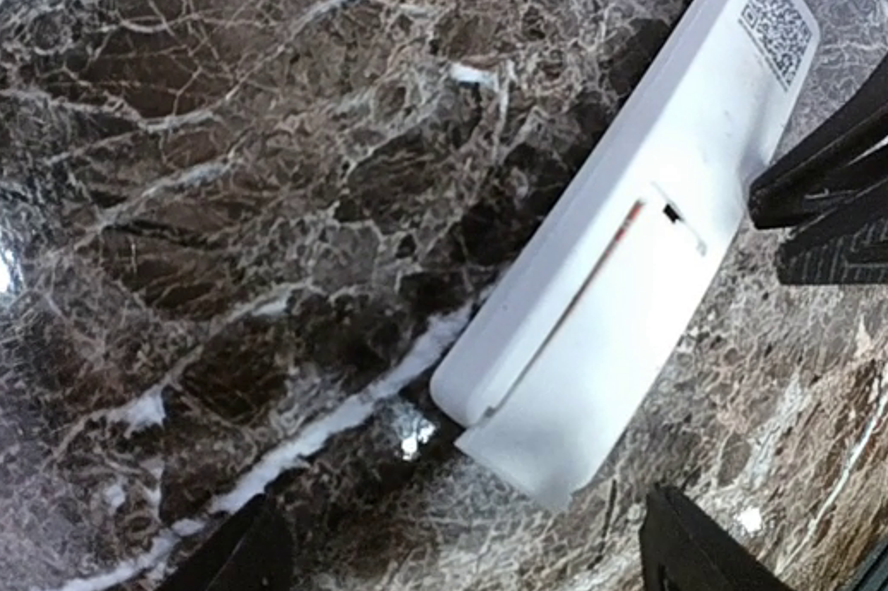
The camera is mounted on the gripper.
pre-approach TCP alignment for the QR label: Right 8.3 cm, then up 7.7 cm.
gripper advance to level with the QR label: 8.3 cm.
